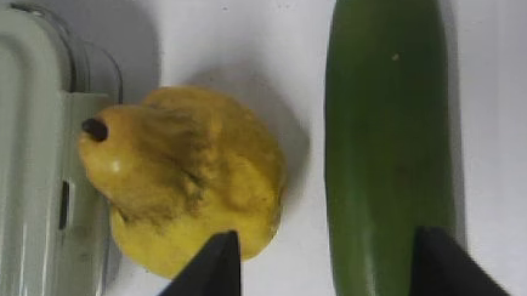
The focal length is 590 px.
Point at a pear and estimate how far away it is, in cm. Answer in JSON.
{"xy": [186, 180], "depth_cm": 19.8}
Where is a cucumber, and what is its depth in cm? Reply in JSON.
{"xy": [385, 180], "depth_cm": 20.1}
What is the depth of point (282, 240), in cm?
25.8
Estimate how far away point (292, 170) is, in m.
0.26
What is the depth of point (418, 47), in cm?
20.4
